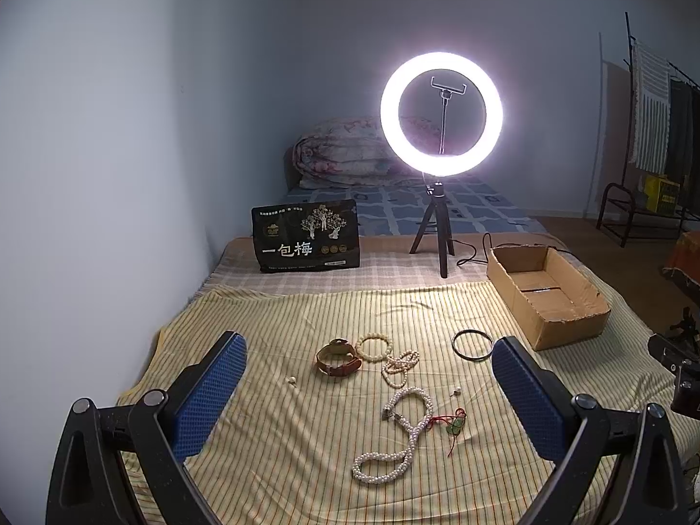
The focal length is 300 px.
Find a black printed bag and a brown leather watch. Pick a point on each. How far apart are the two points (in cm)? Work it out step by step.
Black printed bag: pixel (306, 242), depth ≈ 64.5 cm
Brown leather watch: pixel (337, 362), depth ≈ 41.8 cm
Gap in the image plane ≈ 20.4 cm
Depth gap = 64.5 − 41.8 = 22.7 cm
Distance = √(gap in the image plane² + depth gap²) = √(20.4² + 22.7²) = 30.5 cm
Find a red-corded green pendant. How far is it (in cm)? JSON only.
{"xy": [453, 426], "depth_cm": 31.0}
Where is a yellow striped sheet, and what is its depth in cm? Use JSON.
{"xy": [277, 453], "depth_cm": 27.9}
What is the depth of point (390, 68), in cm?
151.1
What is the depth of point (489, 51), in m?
1.45
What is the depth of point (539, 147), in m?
1.73
